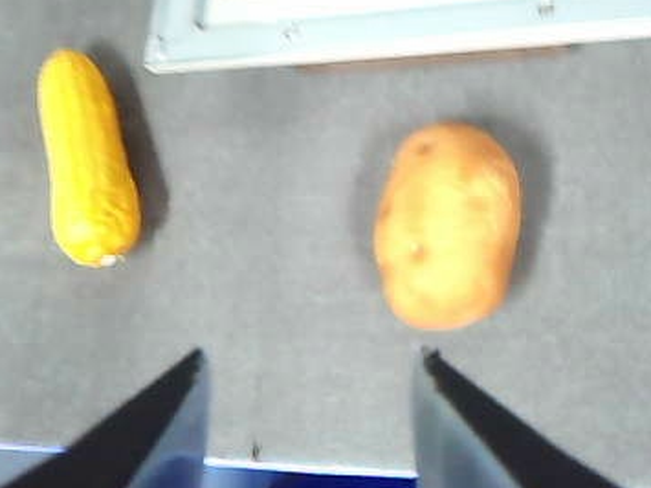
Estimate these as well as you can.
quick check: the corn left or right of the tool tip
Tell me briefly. Should be left.
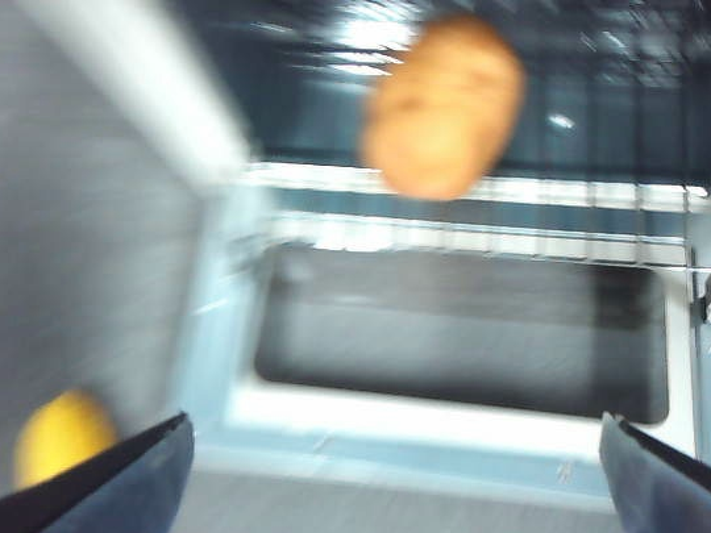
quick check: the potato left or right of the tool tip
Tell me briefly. Should be right.
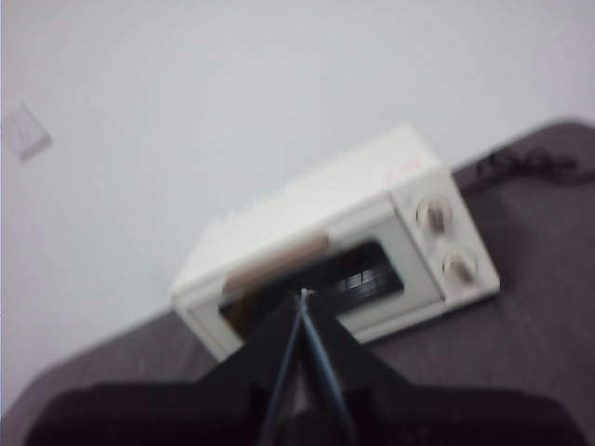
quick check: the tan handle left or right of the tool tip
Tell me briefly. Should be left.
